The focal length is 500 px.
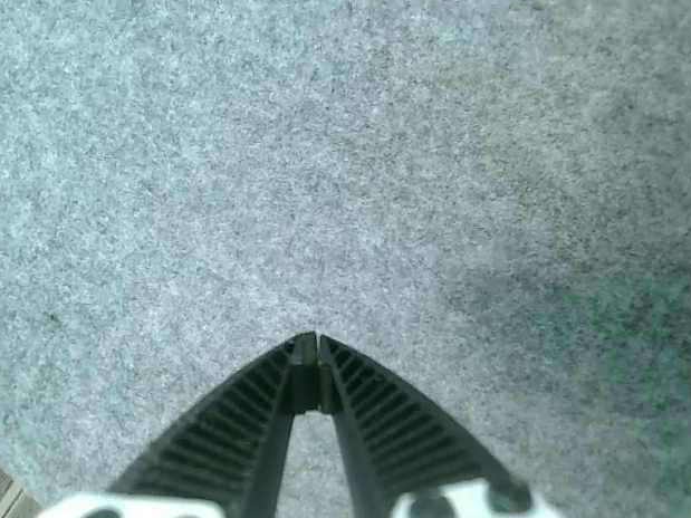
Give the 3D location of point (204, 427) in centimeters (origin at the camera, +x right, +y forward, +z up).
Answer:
(-2.7, 9.5, -3.2)

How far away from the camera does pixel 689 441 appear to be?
7.81 inches

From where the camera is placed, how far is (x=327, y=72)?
231mm

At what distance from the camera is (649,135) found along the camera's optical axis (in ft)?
0.671

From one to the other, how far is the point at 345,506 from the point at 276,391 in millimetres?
138

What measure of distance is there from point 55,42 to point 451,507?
28.8cm

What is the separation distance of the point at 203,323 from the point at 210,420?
0.147m

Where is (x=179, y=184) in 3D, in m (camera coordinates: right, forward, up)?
(-0.080, 0.243, 0.036)

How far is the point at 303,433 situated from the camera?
227 mm

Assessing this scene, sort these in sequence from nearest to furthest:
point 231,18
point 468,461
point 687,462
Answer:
point 468,461
point 687,462
point 231,18

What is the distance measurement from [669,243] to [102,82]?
26.9 centimetres

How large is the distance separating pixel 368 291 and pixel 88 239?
5.60 inches

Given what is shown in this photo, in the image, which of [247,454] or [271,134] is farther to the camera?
[271,134]

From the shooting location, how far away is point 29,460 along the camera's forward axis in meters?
0.251

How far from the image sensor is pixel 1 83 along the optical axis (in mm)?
264

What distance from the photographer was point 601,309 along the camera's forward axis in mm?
206

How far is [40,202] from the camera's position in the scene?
0.842ft

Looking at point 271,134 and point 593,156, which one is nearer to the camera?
point 593,156

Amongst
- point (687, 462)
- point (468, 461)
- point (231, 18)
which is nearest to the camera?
point (468, 461)

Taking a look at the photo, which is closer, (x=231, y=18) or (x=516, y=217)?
(x=516, y=217)

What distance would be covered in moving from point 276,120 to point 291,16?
4.9 cm

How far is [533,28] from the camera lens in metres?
0.215

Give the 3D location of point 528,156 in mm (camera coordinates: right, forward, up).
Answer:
(77, 214, 43)
